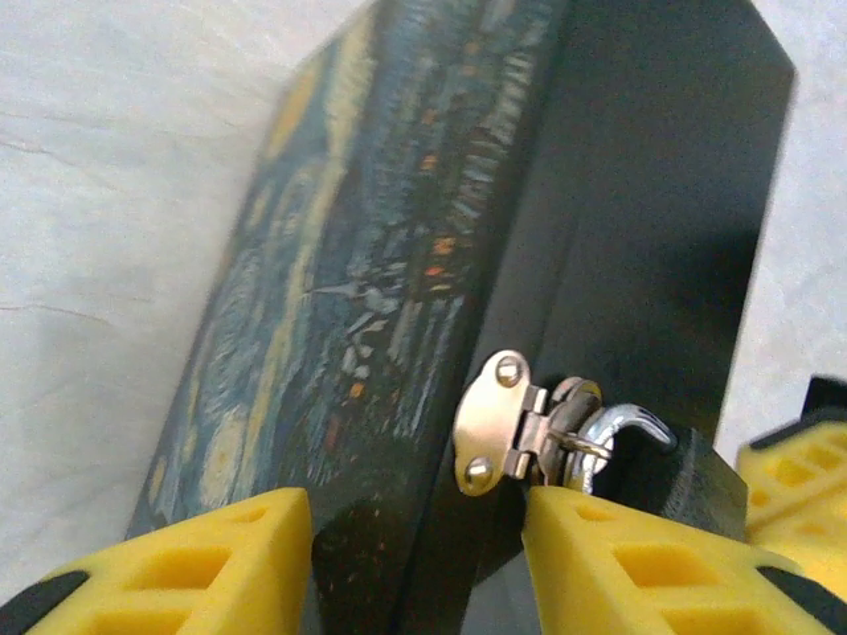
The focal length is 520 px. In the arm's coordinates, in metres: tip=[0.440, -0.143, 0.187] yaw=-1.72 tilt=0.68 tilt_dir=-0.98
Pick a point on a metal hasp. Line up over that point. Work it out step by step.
Metal hasp: at (516, 430)
Going straight down, the gripper lands at: (420, 515)
Error right in the picture ≈ 0.014 m
Error up in the picture ≈ 0.015 m
Picture right, in the arm's axes = (cos(yaw), sin(yaw)) = (cos(-1.72), sin(-1.72)) = (-0.149, -0.989)
Picture up, in the arm's axes = (-sin(yaw), cos(yaw)) = (0.989, -0.149)
Move = error right · picture right + error up · picture up = 0.014 · (-0.149, -0.989) + 0.015 · (0.989, -0.149) = (0.013, -0.016) m
New position = tip + move = (0.440, -0.143) + (0.013, -0.016) = (0.453, -0.159) m
Length of the move = √(0.013² + (-0.016)²) = 0.021 m
Lined up already (within 0.02 m)? 0.021 ≥ 0.02, so no
